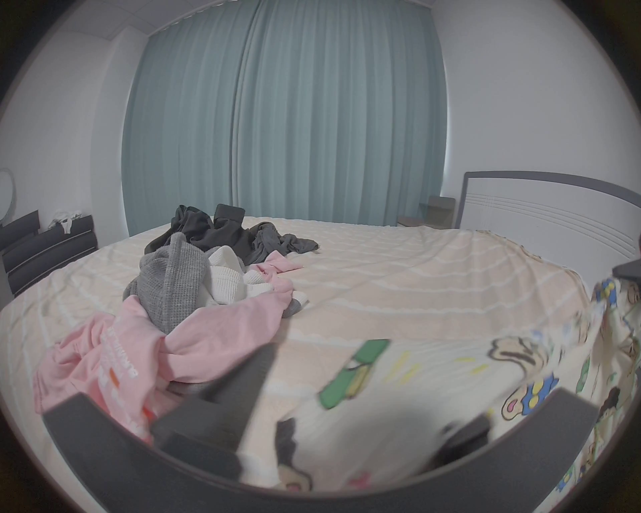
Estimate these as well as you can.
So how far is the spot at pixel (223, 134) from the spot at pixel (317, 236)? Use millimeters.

Close to 1233 mm.

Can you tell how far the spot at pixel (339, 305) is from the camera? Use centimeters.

Looks like 28.0 cm.

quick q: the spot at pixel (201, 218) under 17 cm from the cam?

Nope

